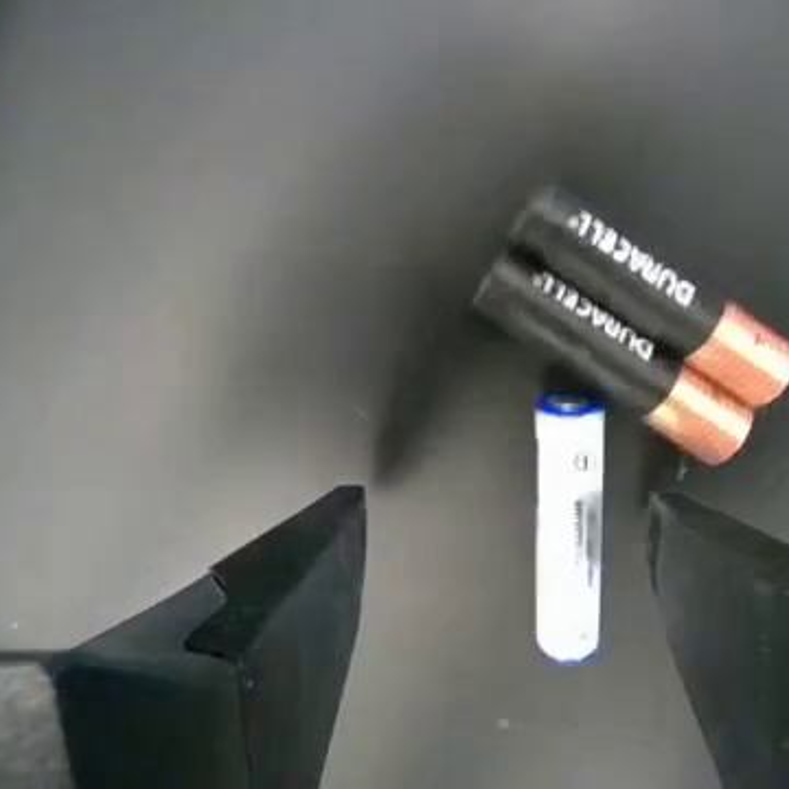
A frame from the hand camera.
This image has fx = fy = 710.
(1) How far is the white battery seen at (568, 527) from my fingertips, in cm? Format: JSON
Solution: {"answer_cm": 0.9}
